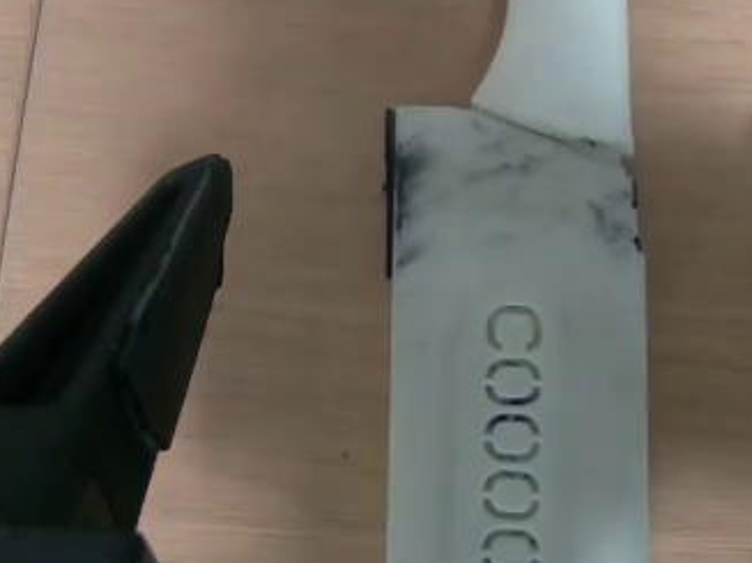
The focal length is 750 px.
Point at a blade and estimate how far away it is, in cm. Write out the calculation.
Location: (518, 479)
Endpoints: (394, 351), (645, 351)
Apparent span = 645 - 394 = 251 px
Physical span ≈ 4.2 cm
Depth = focal length * physical span / apparent span = 750 * 4.2 / 251 = 12.5 cm
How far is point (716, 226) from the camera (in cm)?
15.0
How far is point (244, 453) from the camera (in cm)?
14.2
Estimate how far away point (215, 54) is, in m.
0.163
